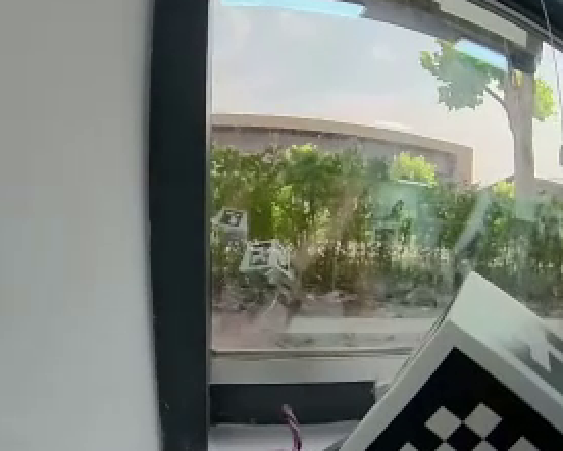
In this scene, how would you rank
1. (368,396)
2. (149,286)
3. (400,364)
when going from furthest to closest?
(400,364) → (368,396) → (149,286)

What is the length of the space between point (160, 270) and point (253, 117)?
237 mm

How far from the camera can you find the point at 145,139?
8.65 inches

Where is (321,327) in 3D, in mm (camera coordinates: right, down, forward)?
(56, 134, 399)

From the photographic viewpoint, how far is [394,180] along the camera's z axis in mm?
421

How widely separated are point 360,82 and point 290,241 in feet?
0.750

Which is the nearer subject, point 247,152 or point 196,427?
point 196,427

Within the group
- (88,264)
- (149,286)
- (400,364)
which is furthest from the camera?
(400,364)

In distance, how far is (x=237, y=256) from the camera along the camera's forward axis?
379mm

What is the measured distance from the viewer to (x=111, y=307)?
0.474ft

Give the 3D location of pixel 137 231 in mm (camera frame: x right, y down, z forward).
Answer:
(-97, 1, 198)

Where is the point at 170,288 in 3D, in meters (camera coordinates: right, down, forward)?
(-0.086, 0.047, 0.225)

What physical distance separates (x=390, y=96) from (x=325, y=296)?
0.923ft

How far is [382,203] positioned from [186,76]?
287 millimetres

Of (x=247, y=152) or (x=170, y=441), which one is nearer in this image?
(x=170, y=441)

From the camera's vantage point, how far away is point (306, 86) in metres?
0.397

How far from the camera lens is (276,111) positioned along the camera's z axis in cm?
38.9

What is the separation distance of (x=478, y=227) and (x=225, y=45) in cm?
42.6

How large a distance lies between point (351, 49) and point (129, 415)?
1.549 feet

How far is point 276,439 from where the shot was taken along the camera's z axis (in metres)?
0.262

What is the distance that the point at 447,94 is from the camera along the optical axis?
441 mm

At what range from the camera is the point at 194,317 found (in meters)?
0.229

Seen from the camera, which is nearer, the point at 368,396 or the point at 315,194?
the point at 368,396
